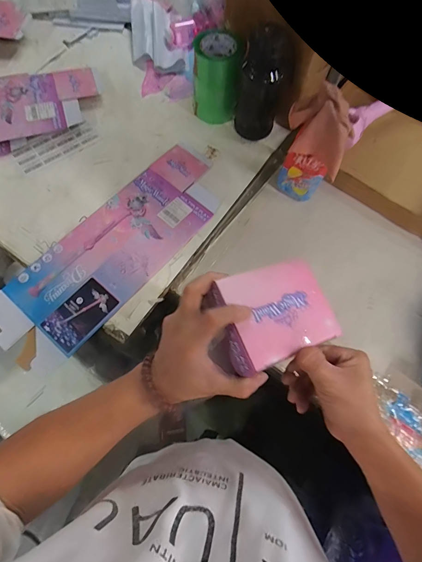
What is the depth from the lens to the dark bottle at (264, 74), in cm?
68.1
